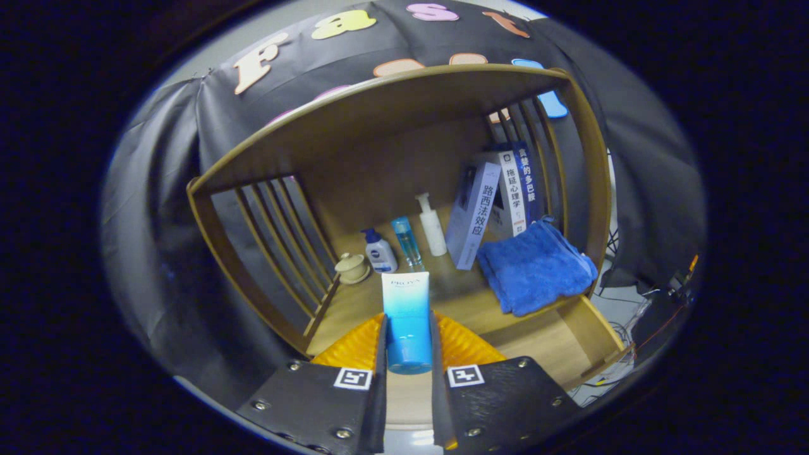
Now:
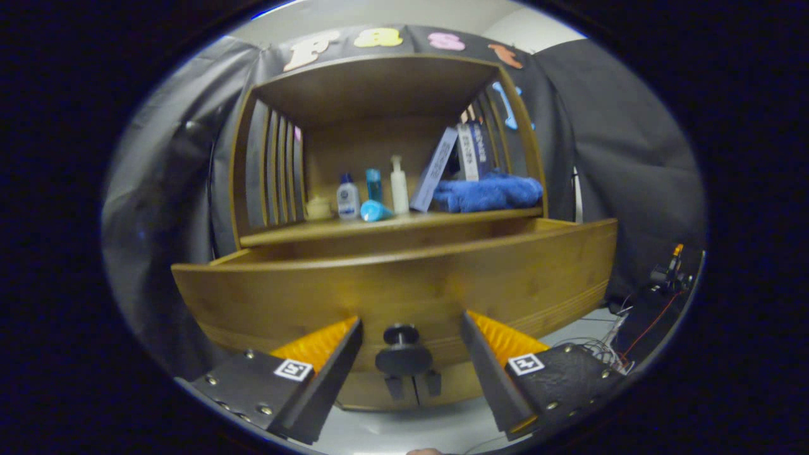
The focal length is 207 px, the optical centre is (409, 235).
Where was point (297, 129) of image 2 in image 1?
[287, 179]
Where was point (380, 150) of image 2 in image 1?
[399, 179]
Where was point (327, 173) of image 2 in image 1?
[344, 220]
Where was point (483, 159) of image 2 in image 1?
[531, 198]
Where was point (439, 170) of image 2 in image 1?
[482, 225]
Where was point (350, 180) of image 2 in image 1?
[377, 237]
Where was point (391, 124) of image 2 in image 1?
[403, 143]
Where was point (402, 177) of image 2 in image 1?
[434, 218]
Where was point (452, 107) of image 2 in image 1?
[479, 111]
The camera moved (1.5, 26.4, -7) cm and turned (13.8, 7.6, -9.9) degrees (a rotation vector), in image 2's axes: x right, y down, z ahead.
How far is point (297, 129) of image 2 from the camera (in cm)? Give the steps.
Match in image 1: (287, 179)
Lens distortion: too large to triangulate
Depth ≈ 50.9 cm
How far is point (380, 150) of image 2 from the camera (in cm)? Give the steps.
Match in image 1: (399, 179)
Lens distortion: too large to triangulate
Depth ≈ 59.0 cm
